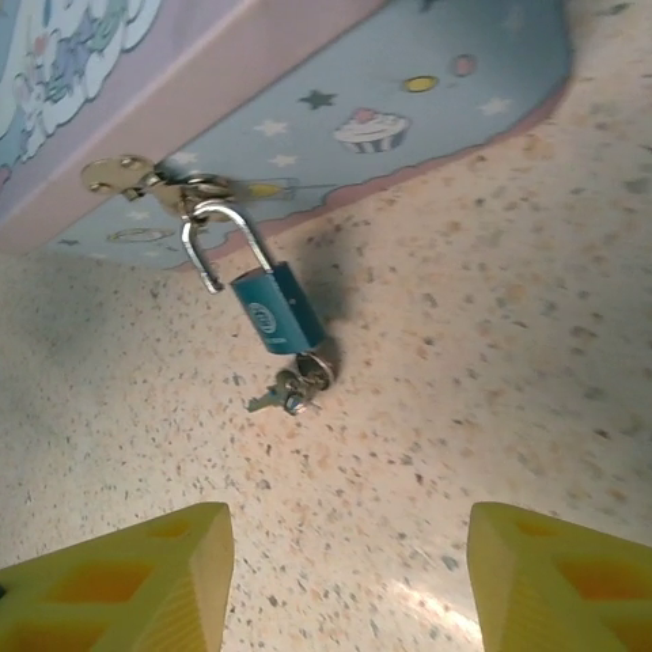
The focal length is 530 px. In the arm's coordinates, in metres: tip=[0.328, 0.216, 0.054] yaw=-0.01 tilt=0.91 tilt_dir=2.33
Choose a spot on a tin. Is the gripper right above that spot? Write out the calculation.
Tin: at (353, 95)
Going straight down, the gripper lands at: (474, 496)
Gap right in the picture ≈ 0.002 m
Gap up in the picture ≈ 0.081 m
Picture right, in the arm's axes = (cos(yaw), sin(yaw)) = (cos(-0.01), sin(-0.01)) = (1.000, -0.010)
Picture up, in the arm's axes = (-sin(yaw), cos(yaw)) = (0.010, 1.000)
Move = gap right × picture right + gap up × picture up = 0.002 × (1.000, -0.010) + 0.081 × (0.010, 1.000) = (0.003, 0.081) m
Goal = tip + move = (0.328, 0.216) + (0.003, 0.081) = (0.331, 0.297) m
Length of the move = √(0.003² + 0.081²) = 0.081 m
Lined up (within 0.02 m)? 0.081 ≥ 0.02, so no
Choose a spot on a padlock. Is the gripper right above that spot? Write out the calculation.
Padlock: at (275, 311)
Going straight down, the gripper lands at: (474, 496)
Gap right in the picture ≈ -0.045 m
Gap up in the picture ≈ 0.048 m
Picture right, in the arm's axes = (cos(yaw), sin(yaw)) = (cos(-0.01), sin(-0.01)) = (1.000, -0.010)
Picture up, in the arm's axes = (-sin(yaw), cos(yaw)) = (0.010, 1.000)
Move = gap right × picture right + gap up × picture up = -0.045 × (1.000, -0.010) + 0.048 × (0.010, 1.000) = (-0.045, 0.048) m
Goal = tip + move = (0.328, 0.216) + (-0.045, 0.048) = (0.283, 0.264) m
Length of the move = √((-0.045)² + 0.048²) = 0.066 m
Lined up (within 0.02 m)? 0.066 ≥ 0.02, so no
